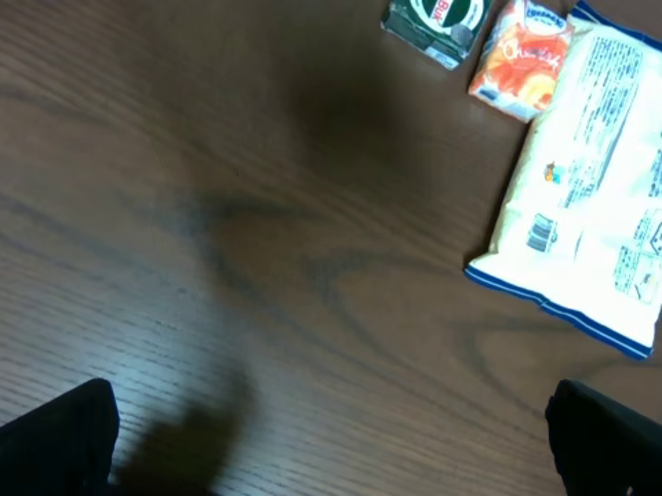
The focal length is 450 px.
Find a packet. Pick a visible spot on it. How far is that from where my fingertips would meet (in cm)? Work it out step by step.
Where the fingertips would meet: at (324, 407), depth ≈ 9.5 cm
Packet: at (526, 47), depth ≈ 30.4 cm
Forward = object depth - fingertip depth = 30.4 - 9.5 = 20.9 cm
Right of the fingertips ≈ 13.6 cm
Down from the fingertips ≈ -17.1 cm
Straight-line distance = √(forward² + right² + down²) = √(20.9² + 13.6² + (-17.1)²) = 30.2 cm
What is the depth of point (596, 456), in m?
0.077
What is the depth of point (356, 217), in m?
0.301
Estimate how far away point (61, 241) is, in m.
0.260
